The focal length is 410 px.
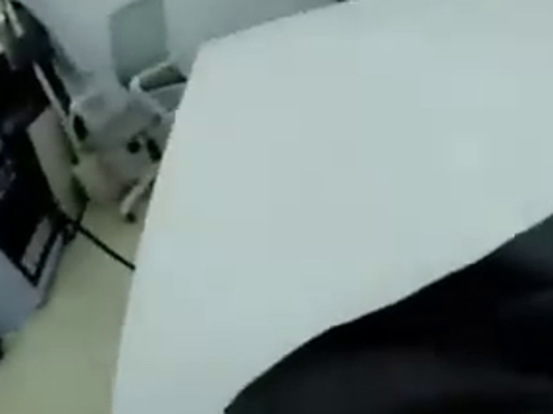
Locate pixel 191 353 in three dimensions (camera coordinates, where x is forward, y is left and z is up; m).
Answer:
(0.179, 0.040, -0.067)

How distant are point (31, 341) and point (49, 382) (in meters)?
0.32

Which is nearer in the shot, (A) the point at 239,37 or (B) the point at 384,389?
(B) the point at 384,389

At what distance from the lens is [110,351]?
131.0 centimetres

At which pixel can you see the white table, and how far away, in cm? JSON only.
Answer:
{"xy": [453, 101], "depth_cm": 29.6}

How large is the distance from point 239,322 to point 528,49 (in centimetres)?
40.6

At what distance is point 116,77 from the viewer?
191.4 cm

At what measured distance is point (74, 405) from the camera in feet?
3.81

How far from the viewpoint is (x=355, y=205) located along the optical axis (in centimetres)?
22.7

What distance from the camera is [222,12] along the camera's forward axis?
7.305 feet

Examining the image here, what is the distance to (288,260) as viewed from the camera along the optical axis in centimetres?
20.8

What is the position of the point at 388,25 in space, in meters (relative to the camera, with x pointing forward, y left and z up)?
(0.533, -0.150, 0.266)

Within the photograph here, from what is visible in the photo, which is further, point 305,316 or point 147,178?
point 147,178

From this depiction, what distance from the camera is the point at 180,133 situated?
0.41m

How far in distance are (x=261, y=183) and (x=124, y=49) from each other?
1896 mm

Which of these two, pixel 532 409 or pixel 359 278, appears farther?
pixel 359 278

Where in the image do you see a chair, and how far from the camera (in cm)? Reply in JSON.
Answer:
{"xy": [135, 93], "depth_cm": 153.4}

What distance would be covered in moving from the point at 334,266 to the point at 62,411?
4.595ft

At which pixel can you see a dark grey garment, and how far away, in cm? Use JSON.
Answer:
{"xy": [530, 316], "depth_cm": 11.7}

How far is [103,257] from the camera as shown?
5.926 ft
